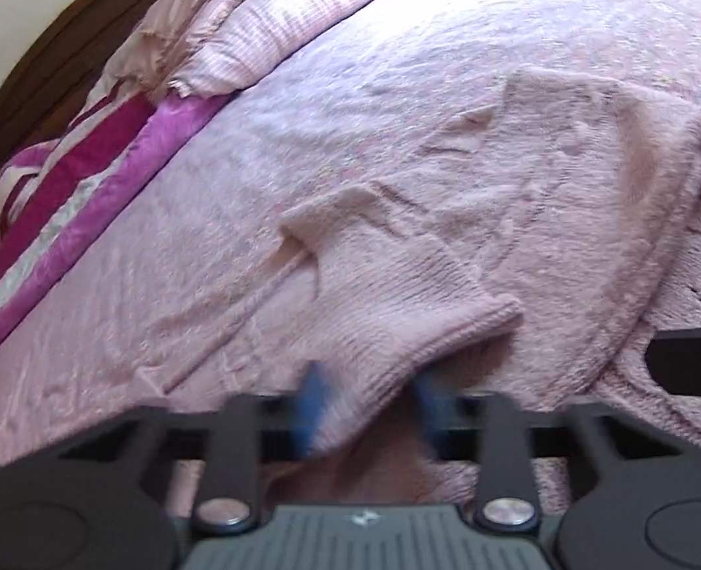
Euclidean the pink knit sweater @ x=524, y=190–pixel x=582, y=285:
0.067 metres.
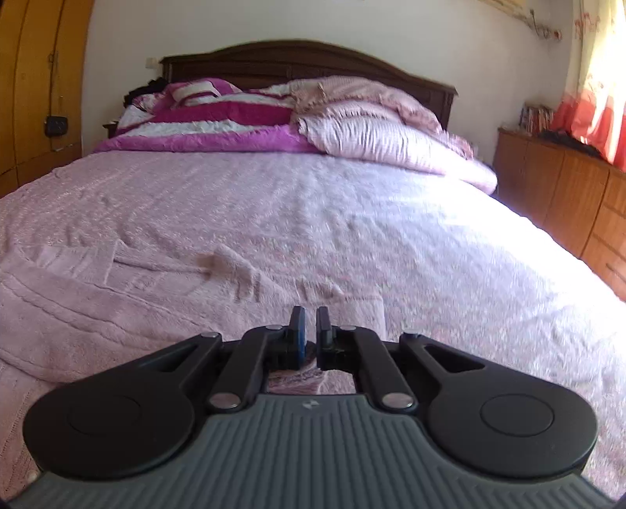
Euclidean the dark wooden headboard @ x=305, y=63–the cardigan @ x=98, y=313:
1.949 metres.
